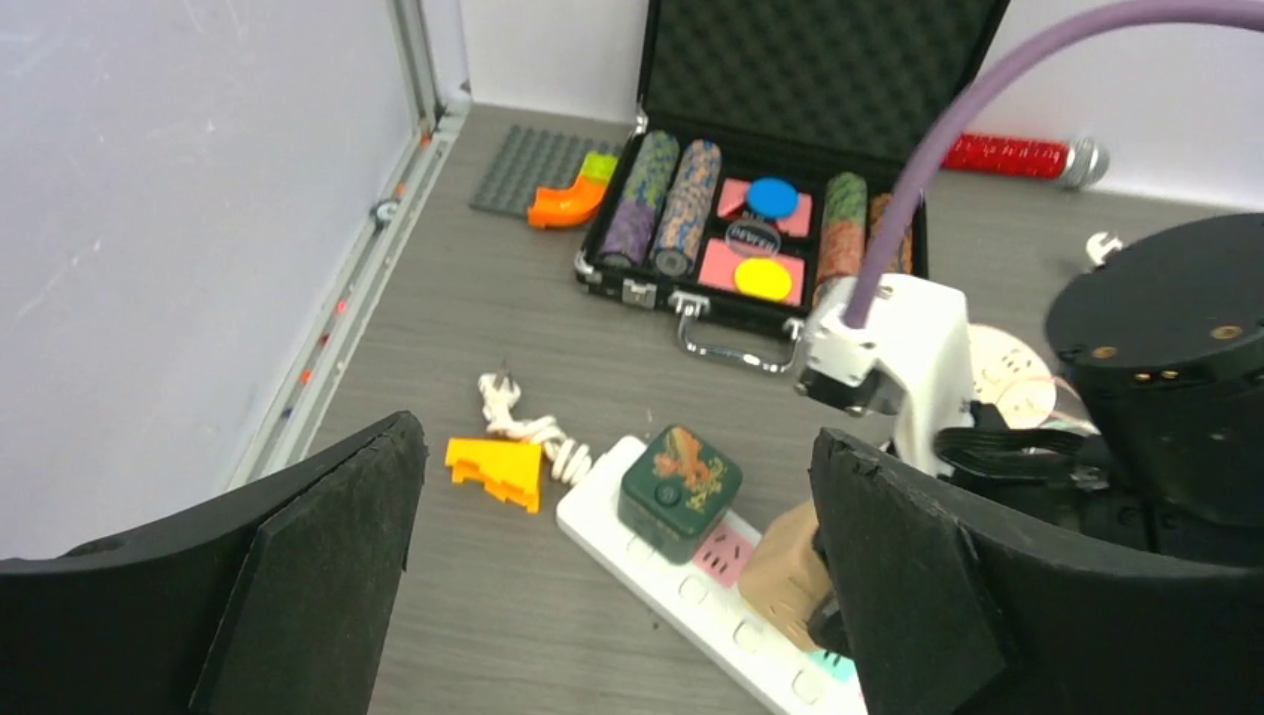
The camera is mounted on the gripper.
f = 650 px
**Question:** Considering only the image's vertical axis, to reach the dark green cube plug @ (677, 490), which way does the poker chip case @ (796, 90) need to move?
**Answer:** Down.

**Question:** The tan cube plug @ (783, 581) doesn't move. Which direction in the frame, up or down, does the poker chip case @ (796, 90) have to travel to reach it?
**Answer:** Down.

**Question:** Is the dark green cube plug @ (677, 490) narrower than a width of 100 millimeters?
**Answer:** Yes.

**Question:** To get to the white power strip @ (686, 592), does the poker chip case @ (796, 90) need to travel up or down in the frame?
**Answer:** Down.

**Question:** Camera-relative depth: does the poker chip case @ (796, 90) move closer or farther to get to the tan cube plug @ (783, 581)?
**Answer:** Closer.

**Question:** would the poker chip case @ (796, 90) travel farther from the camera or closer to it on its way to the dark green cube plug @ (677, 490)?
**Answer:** Closer.

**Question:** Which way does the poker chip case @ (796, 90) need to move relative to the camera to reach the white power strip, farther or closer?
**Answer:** Closer.

